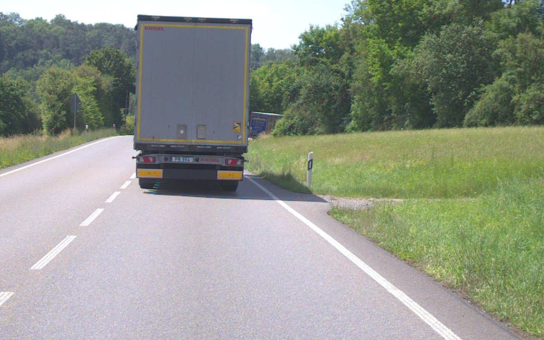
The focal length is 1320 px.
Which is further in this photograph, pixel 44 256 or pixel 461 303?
pixel 44 256

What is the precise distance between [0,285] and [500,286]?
480 cm

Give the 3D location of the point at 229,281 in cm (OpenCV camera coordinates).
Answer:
(-43, 111, 1324)

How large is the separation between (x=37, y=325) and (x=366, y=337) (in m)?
2.50

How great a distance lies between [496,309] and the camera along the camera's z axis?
1161 centimetres

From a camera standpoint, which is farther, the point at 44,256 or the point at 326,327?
the point at 44,256

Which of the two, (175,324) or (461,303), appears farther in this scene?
(461,303)

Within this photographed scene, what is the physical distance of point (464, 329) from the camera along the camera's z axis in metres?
10.4

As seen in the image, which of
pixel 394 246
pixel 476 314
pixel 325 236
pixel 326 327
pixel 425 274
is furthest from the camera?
pixel 325 236

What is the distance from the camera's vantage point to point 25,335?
9.55 m

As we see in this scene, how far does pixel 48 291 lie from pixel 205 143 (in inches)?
650

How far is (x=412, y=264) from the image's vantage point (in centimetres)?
1548

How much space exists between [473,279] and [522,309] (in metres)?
2.22

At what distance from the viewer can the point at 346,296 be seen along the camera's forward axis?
12.5 meters

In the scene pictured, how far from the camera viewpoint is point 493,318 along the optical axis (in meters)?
11.1

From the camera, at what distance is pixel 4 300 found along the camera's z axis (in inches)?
449

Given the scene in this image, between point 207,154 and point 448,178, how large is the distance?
20.2 ft

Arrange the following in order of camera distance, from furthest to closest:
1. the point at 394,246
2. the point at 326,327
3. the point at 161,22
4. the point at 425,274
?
1. the point at 161,22
2. the point at 394,246
3. the point at 425,274
4. the point at 326,327

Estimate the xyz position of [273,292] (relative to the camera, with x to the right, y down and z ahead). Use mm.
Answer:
(13, 1143, 12367)

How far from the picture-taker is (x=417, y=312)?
11269 mm

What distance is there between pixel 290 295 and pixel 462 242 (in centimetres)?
559

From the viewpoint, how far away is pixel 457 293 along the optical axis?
12.9 metres

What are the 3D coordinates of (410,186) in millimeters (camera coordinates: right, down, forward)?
(3386, 406, 32310)
